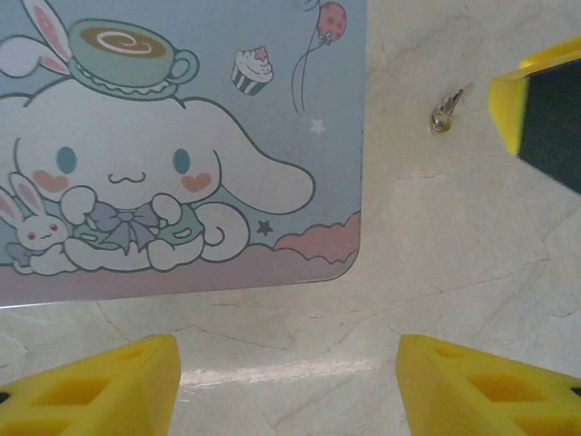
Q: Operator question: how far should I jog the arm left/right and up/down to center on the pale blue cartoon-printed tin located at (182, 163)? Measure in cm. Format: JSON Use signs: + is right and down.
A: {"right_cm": -3.5, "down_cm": -3.7}
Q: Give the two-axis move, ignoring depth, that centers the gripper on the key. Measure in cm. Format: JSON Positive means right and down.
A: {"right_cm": 10.3, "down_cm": -3.3}
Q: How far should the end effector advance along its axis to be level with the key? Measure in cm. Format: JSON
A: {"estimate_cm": 16.8}
